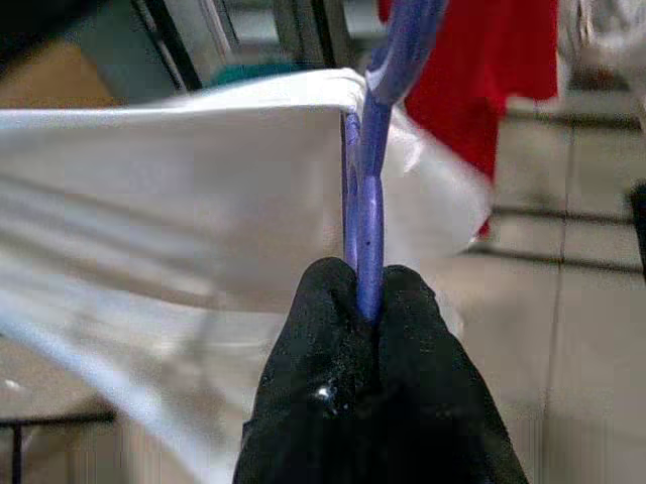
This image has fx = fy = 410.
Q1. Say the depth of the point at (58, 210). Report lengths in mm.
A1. about 192 millimetres

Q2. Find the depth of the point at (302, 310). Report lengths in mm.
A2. about 72 millimetres

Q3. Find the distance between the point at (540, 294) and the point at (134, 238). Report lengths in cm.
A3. about 91.5 centimetres

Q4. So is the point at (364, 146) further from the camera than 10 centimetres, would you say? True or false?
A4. false

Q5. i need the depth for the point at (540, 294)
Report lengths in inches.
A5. about 35.2 inches

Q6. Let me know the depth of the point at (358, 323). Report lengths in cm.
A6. about 6.9 centimetres

